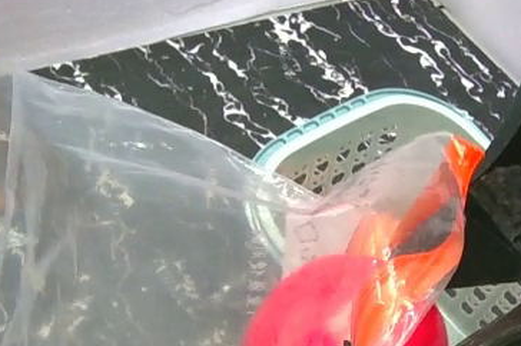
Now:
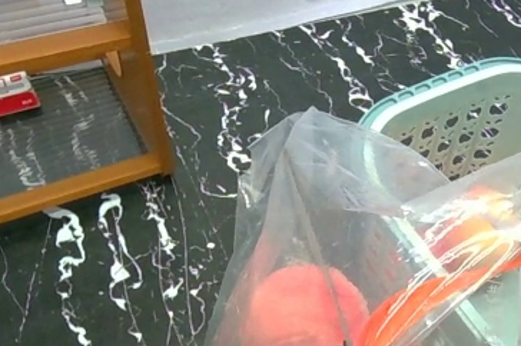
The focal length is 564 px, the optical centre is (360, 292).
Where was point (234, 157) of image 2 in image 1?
[104, 183]
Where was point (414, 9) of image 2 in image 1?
[285, 20]
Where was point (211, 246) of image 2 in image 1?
[85, 279]
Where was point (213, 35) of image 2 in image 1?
[72, 52]
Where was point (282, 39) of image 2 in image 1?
[149, 54]
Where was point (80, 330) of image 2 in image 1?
out of view
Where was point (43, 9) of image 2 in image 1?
out of view
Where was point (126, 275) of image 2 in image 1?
out of view
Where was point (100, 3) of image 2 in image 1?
out of view
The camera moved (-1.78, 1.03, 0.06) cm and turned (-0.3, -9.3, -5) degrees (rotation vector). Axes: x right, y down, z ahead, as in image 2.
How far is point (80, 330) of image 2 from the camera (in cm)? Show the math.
Same point in image 1: out of view, so can't triangulate
Depth by eye ≈ 44.3 cm
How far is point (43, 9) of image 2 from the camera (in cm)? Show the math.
Same point in image 1: out of view, so can't triangulate
Depth by eye ≈ 39.2 cm
